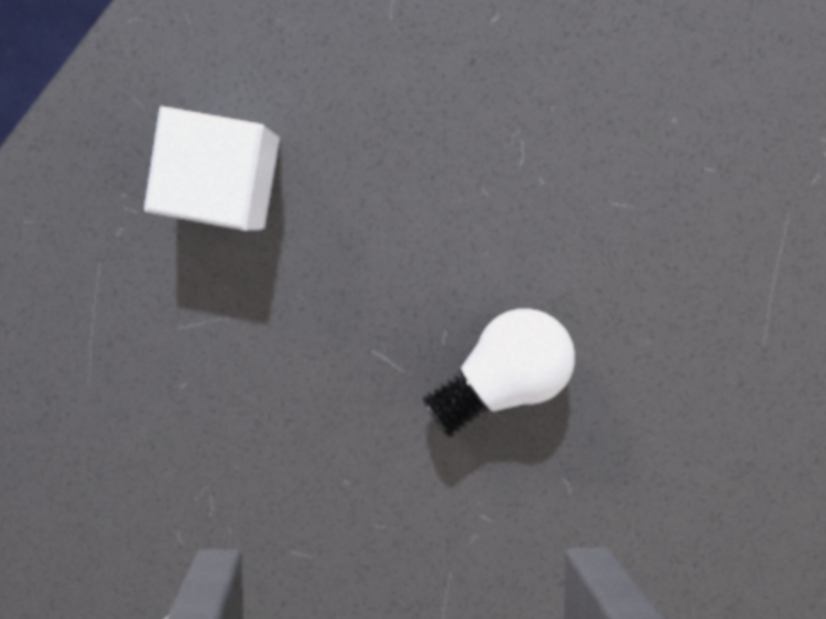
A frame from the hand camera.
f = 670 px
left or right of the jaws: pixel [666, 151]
Right
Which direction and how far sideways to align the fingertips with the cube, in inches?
Left 2.1 inches
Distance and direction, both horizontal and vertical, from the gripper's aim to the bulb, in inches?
Right 1.5 inches and up 1.0 inches
